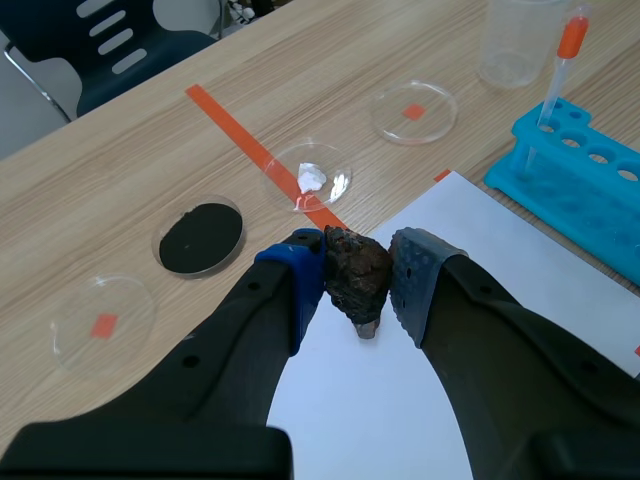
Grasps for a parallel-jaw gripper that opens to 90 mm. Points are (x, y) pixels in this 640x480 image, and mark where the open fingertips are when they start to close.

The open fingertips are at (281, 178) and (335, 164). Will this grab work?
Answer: Yes

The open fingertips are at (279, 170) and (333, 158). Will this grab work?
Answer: No

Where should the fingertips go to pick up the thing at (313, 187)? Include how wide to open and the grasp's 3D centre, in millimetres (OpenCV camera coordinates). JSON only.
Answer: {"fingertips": [[288, 184], [335, 176]], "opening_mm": 47, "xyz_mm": [-11, -66, 387]}

